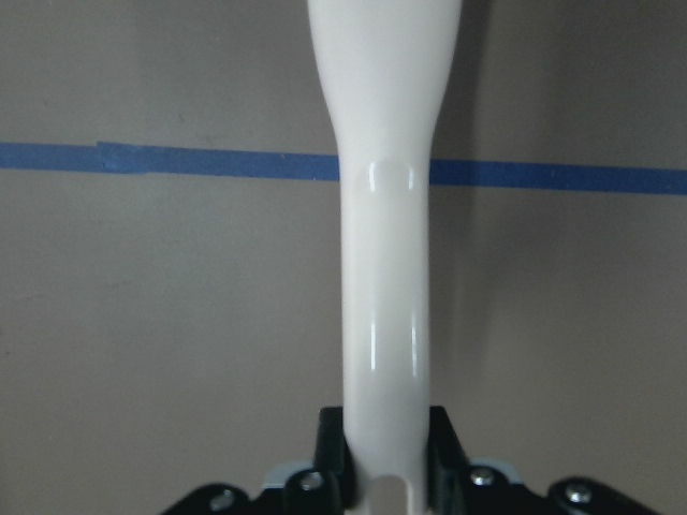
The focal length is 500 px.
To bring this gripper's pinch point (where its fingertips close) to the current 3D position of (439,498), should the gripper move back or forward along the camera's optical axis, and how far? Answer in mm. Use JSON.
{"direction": "back", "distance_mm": 28}

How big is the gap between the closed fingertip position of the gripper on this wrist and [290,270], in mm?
77

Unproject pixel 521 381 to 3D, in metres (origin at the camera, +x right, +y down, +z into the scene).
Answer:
(0.079, 0.055, 0.224)

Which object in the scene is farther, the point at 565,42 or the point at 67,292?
the point at 67,292

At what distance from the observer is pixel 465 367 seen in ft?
0.726

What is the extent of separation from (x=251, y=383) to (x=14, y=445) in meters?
0.118

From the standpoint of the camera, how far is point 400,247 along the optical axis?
133 mm

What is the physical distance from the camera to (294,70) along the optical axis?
0.178m

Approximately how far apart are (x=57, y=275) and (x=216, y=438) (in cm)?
10.1

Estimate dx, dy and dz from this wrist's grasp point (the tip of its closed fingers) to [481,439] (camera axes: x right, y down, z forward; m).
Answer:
(0.052, 0.027, 0.075)

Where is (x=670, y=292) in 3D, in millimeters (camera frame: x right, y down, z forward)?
(138, 14, 211)

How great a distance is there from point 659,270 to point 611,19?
0.336 ft

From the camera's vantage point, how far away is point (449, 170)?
0.627ft

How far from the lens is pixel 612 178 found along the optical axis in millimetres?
194

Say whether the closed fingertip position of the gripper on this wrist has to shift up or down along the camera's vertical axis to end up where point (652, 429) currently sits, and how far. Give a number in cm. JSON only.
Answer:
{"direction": "down", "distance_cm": 2.3}

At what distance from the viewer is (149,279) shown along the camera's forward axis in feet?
0.672

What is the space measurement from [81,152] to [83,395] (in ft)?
0.358

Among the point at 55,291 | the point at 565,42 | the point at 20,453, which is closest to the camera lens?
the point at 565,42

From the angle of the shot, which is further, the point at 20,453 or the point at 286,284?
the point at 20,453

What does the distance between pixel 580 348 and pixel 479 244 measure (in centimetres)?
6.9

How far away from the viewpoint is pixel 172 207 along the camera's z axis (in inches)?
7.66

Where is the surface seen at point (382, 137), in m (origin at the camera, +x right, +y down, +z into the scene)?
(0.010, -0.032, 0.131)

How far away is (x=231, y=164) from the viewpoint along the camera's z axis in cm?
18.9

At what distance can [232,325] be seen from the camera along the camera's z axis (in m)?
0.212

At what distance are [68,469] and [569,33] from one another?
0.285 metres

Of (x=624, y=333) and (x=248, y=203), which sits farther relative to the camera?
(x=624, y=333)

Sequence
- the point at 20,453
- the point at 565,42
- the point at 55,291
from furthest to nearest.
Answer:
the point at 20,453
the point at 55,291
the point at 565,42
